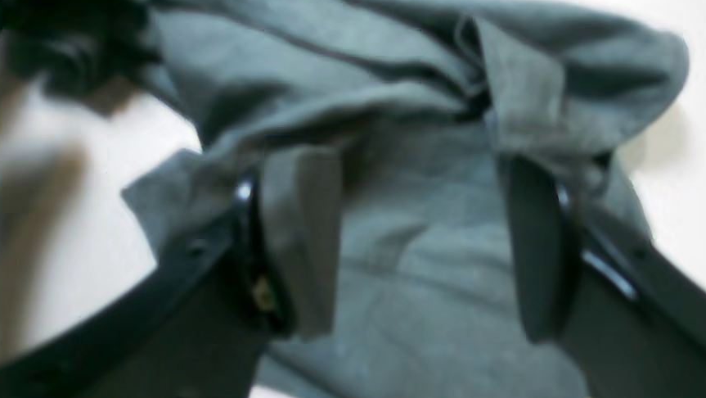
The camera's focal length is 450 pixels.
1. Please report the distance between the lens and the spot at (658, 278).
2.5 inches
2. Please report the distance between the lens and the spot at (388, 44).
8.1 inches
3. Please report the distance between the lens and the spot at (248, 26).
8.6 inches
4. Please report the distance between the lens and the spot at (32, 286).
8.3 inches
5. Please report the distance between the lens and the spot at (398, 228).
8.0 inches
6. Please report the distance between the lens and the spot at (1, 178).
9.1 inches
